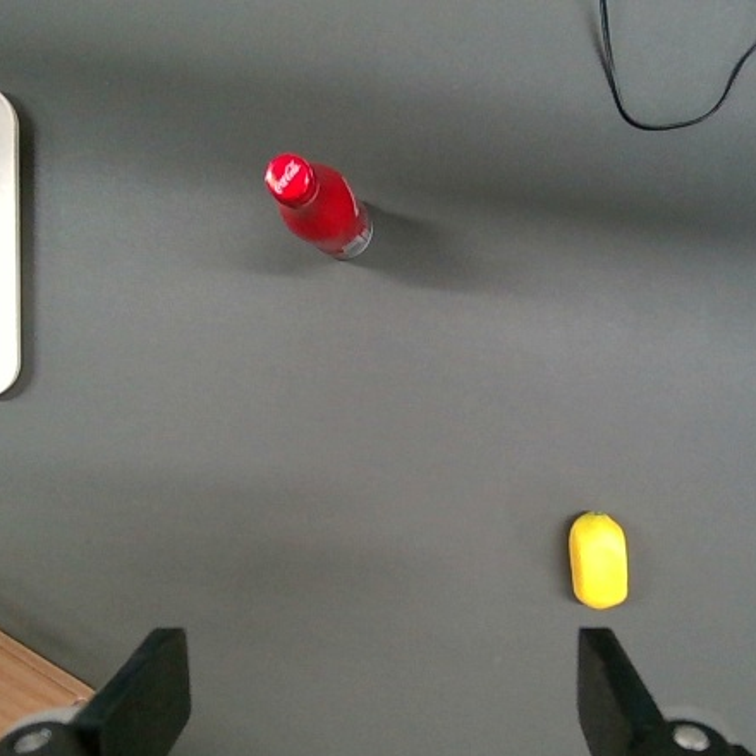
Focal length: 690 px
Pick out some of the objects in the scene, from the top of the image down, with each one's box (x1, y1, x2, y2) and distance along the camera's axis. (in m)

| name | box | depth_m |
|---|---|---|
| red bottle | [265, 155, 373, 259] | 0.408 |
| yellow plastic object | [569, 512, 629, 610] | 0.552 |

